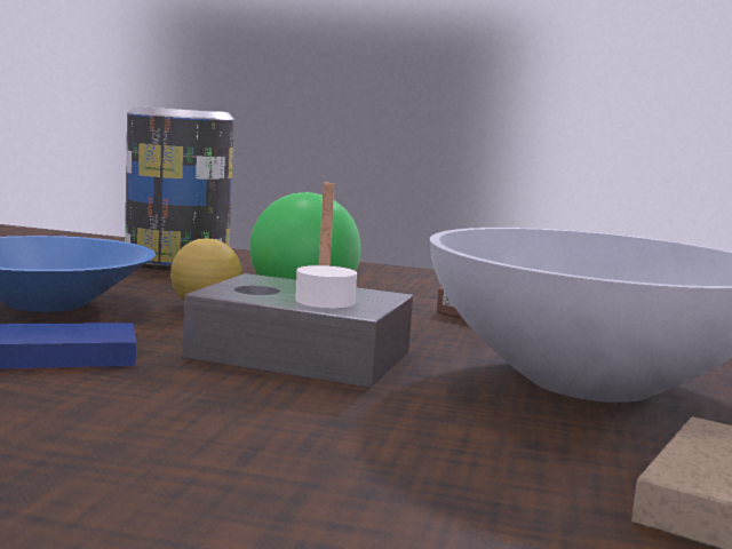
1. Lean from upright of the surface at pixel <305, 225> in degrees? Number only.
31
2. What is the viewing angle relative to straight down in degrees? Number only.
80
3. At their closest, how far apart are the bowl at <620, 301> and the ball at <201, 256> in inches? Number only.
4.9
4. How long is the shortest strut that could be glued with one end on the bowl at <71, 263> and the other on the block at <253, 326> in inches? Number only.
2.3
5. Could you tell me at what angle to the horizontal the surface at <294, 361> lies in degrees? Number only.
90
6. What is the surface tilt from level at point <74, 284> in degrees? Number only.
38
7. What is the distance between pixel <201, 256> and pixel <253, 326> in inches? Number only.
4.1
